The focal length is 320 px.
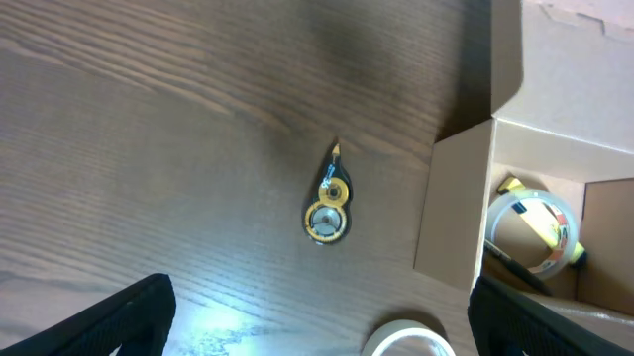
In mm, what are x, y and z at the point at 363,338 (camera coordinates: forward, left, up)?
(311, -42, -156)

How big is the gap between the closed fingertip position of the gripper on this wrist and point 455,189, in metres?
0.22

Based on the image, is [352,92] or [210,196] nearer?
[210,196]

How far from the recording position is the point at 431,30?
35.4cm

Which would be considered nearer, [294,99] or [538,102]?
[538,102]

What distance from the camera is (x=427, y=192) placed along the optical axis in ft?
1.08

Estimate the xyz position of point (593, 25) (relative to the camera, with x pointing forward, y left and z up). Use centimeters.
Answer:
(28.1, -24.2, 13.6)

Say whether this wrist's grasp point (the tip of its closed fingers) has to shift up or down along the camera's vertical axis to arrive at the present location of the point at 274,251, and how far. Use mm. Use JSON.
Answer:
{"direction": "down", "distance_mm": 36}

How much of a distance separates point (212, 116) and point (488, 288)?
284mm

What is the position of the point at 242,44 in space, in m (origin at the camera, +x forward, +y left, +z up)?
(0.323, 0.078, 0.135)

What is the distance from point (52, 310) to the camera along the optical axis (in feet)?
0.90

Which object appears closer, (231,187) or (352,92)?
(231,187)

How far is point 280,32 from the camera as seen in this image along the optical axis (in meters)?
0.33

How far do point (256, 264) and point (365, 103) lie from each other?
19.4 cm

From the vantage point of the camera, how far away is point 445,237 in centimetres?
27.7

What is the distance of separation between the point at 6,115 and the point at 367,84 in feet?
1.10

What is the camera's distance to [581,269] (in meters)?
0.34

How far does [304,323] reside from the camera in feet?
1.00

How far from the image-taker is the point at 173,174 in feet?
0.99

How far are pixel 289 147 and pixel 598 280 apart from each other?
0.34m

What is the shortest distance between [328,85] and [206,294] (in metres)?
0.23

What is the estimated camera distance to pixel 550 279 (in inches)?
13.30

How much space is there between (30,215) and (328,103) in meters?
0.29

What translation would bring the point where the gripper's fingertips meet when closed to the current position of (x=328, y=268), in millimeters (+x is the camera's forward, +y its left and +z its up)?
(217, -10, -54)

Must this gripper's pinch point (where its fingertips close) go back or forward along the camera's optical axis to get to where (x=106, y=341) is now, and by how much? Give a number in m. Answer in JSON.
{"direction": "back", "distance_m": 0.028}
